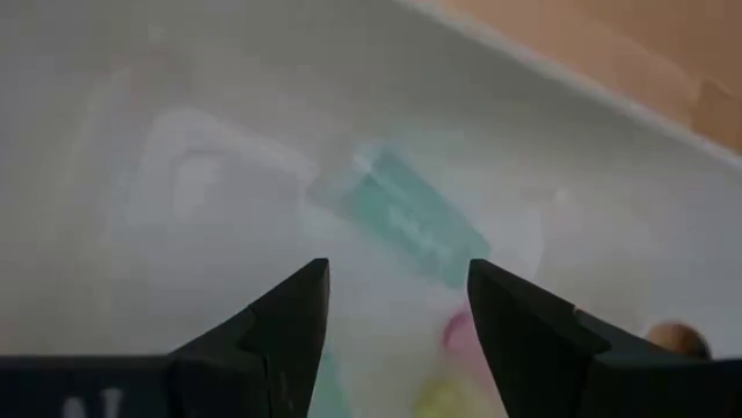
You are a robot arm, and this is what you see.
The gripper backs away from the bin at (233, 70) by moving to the right.
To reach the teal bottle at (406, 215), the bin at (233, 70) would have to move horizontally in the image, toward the right.
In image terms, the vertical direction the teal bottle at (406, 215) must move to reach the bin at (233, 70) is up.
